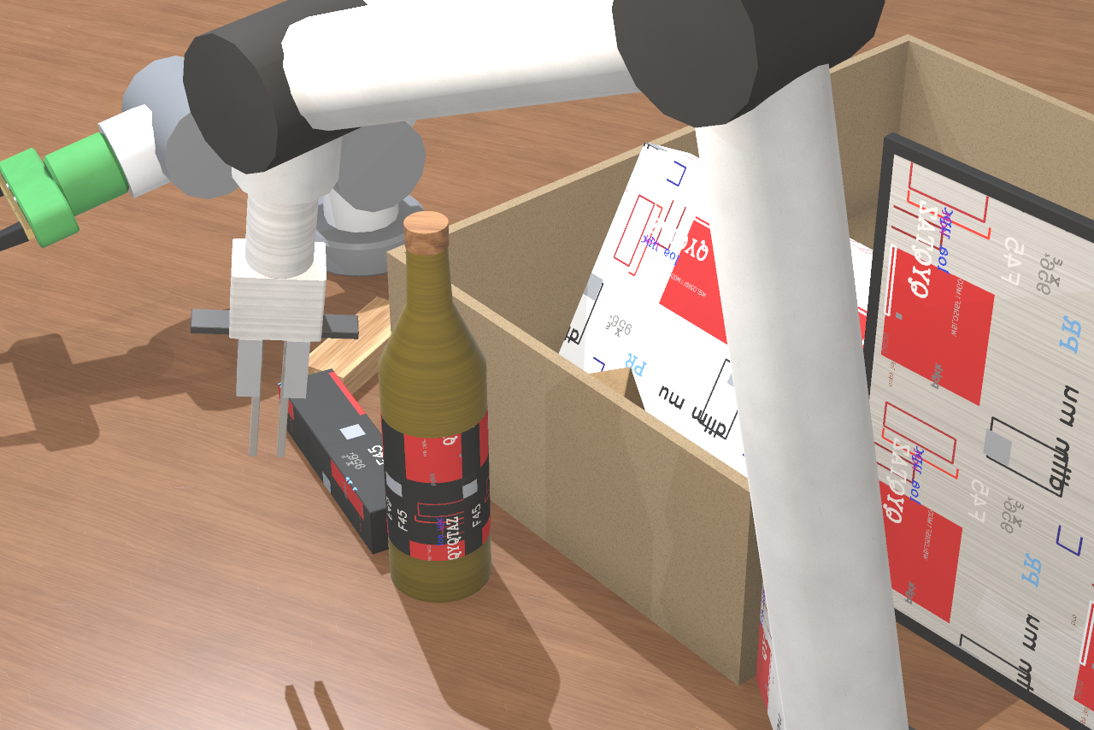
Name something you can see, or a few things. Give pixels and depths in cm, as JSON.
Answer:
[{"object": "bottle", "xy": [434, 431], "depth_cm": 144.1}]

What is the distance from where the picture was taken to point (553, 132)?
2.13 meters

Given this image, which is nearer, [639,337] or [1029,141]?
[639,337]

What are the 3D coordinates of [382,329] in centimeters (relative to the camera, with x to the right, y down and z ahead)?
(-14.1, -3.0, 178.7)

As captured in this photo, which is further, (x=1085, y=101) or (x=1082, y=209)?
(x=1085, y=101)

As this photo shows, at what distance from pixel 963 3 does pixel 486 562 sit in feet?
3.76

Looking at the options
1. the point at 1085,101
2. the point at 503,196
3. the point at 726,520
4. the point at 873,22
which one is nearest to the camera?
the point at 873,22

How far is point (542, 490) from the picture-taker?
1563 mm

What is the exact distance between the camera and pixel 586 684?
1.46m

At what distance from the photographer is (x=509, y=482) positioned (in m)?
1.60

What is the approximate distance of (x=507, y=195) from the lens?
202.7 centimetres

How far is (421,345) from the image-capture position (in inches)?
55.81

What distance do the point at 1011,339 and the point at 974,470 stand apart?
0.339ft

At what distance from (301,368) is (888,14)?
1.20 meters

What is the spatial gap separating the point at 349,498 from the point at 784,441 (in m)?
0.63

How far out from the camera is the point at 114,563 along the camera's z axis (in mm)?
1567

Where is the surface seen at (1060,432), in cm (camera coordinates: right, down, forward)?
(30.0, 4.0, 121.5)

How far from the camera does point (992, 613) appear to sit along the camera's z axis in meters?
1.32
